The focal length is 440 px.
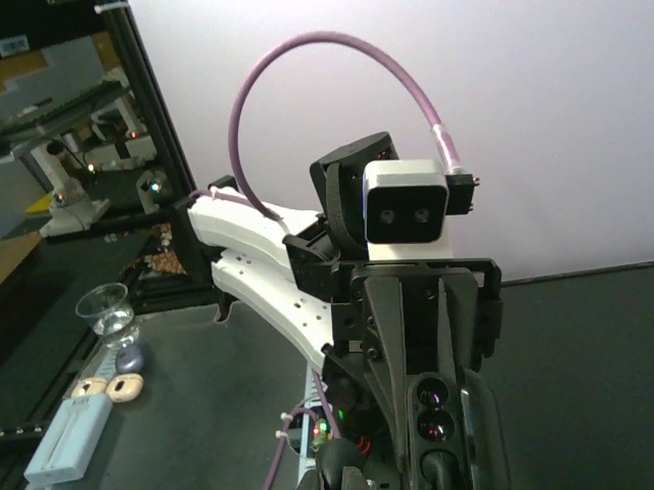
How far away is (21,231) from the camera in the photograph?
3.364m

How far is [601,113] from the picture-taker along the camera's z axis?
0.658 metres

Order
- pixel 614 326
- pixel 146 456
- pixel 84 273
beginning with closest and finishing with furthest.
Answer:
pixel 146 456, pixel 614 326, pixel 84 273

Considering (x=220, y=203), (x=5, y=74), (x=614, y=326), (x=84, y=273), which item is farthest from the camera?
(x=5, y=74)

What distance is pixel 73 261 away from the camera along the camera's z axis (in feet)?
8.406

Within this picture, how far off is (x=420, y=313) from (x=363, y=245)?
0.081m

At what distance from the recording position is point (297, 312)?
1.645ft

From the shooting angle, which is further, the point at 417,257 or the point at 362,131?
the point at 362,131

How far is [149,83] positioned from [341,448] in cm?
64.4

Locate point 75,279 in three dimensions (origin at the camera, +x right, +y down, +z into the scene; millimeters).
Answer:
(-1374, 187, 2383)

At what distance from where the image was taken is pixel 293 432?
0.574 metres

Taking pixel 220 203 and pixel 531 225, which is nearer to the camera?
pixel 220 203

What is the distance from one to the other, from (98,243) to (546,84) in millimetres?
1230

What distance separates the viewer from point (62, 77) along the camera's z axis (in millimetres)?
3748

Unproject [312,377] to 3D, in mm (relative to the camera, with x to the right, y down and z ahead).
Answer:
(-22, 194, 648)

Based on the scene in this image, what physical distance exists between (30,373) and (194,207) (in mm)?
532

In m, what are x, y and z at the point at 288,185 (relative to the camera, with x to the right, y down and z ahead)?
(-0.063, -0.099, 0.733)

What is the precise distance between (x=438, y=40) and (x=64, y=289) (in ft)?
7.682

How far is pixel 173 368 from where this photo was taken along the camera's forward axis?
2.353ft

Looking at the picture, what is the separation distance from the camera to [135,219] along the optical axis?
1.220m

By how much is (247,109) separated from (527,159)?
0.443m

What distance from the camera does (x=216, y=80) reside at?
64.6cm

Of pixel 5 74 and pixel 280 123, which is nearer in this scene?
pixel 280 123
